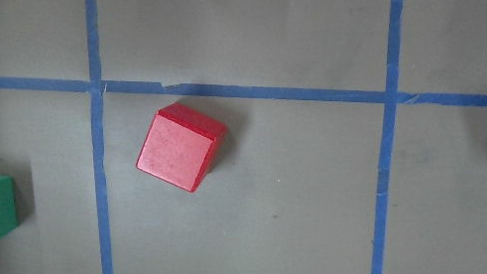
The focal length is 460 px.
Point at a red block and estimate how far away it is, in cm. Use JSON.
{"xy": [182, 140], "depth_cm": 34.4}
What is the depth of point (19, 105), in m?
0.39
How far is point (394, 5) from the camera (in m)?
0.37
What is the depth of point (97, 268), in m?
0.42
